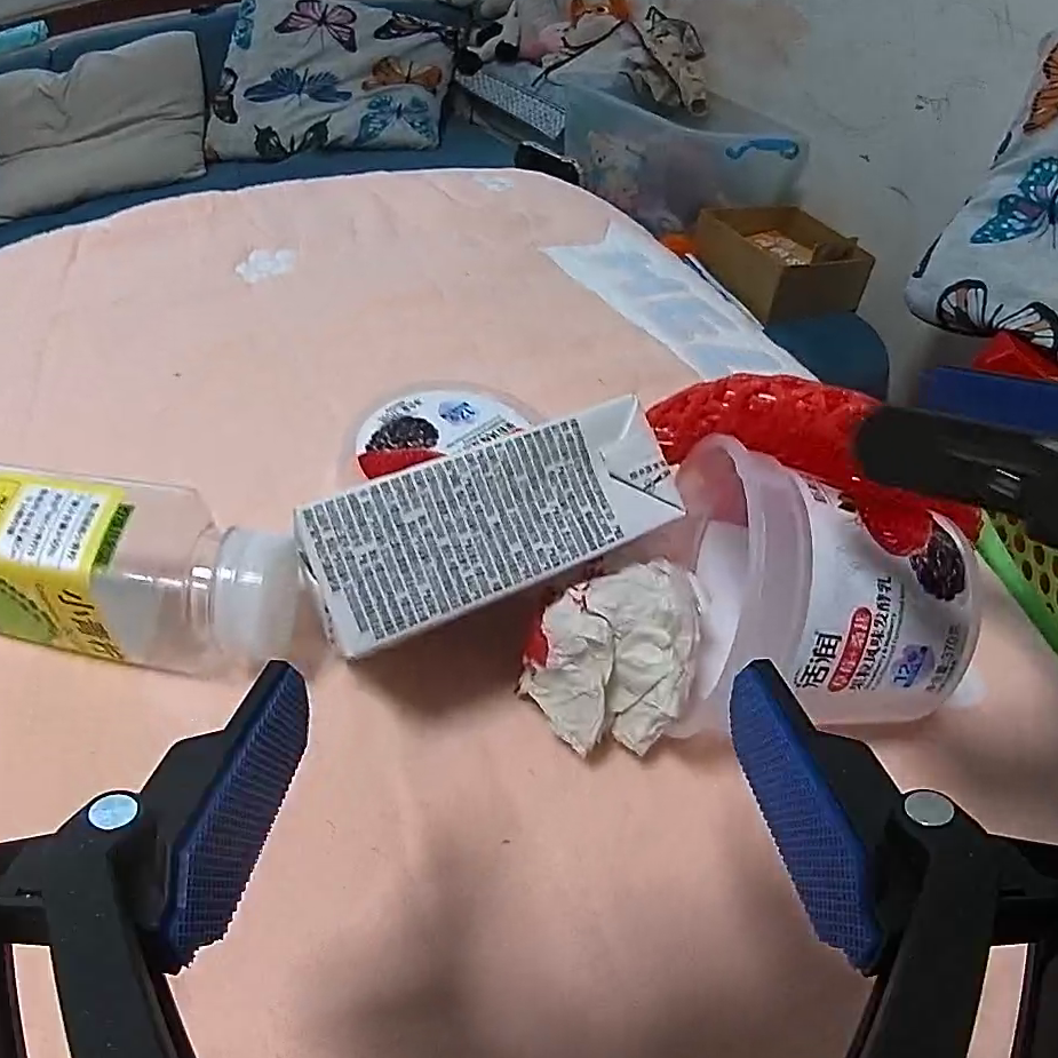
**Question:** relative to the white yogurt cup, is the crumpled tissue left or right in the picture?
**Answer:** left

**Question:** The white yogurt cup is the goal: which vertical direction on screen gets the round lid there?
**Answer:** down

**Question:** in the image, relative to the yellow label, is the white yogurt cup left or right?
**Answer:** right

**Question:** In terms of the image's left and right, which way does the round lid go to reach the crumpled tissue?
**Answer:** right

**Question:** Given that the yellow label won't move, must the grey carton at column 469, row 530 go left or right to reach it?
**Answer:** left

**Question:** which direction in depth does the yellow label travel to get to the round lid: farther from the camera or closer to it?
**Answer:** farther

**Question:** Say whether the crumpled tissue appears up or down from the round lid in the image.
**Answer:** down

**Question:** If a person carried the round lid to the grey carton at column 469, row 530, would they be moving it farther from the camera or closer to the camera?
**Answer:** closer

